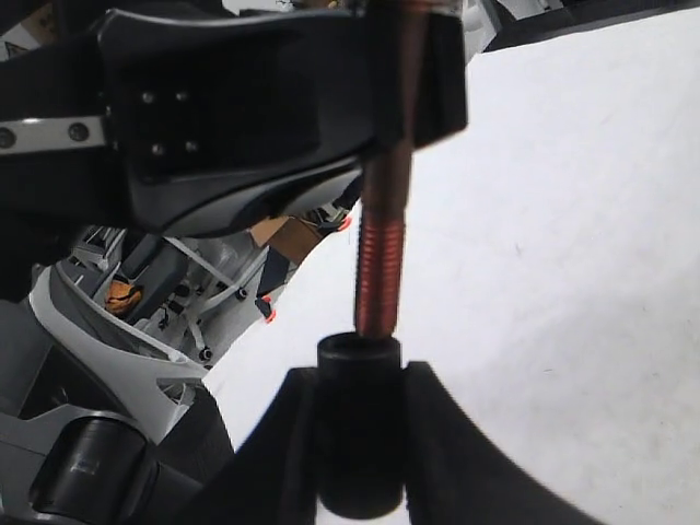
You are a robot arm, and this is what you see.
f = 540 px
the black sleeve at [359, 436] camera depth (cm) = 10.3
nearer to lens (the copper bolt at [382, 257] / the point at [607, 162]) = copper bolt at [382, 257]
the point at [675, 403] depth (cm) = 28.7
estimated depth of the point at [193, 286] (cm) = 338.5
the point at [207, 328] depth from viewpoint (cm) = 312.6
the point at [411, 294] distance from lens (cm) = 51.3
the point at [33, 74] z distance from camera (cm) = 13.5
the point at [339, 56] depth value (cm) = 11.0
